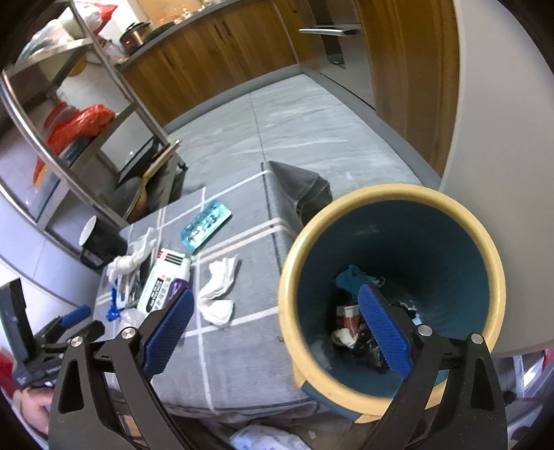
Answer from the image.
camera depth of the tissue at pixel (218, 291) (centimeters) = 27.1
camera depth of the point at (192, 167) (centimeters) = 98.8
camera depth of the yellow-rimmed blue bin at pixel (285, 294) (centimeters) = 21.1
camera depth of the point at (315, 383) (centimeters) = 15.1
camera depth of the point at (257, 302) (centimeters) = 25.1
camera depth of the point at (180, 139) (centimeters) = 130.5
